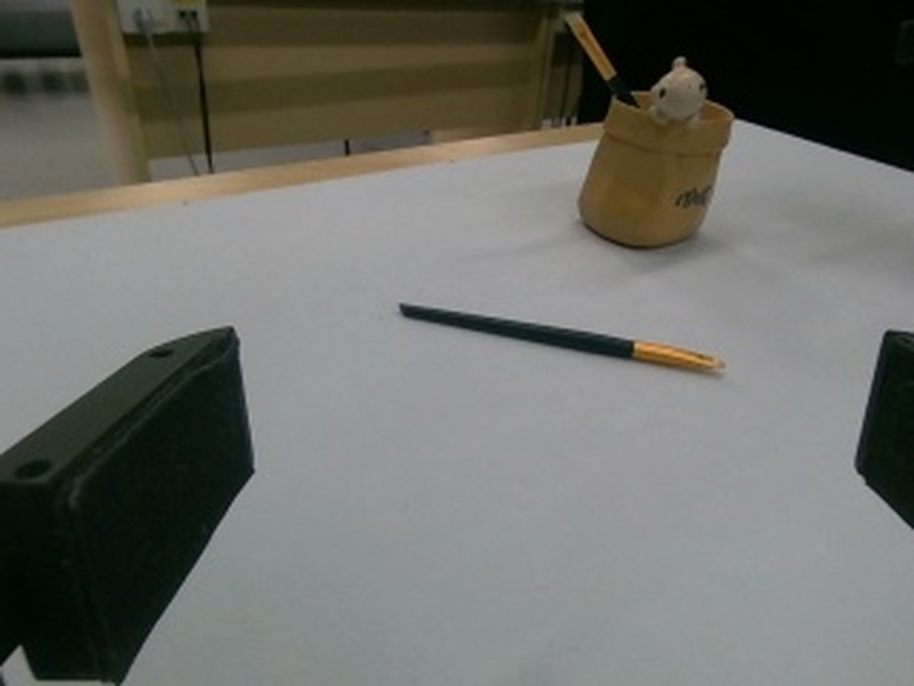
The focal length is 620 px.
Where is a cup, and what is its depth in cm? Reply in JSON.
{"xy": [649, 178], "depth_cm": 35.6}
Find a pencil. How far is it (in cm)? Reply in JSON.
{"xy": [544, 335], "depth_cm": 28.2}
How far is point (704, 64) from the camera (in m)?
1.23
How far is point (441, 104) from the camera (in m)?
1.81
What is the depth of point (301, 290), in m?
0.30
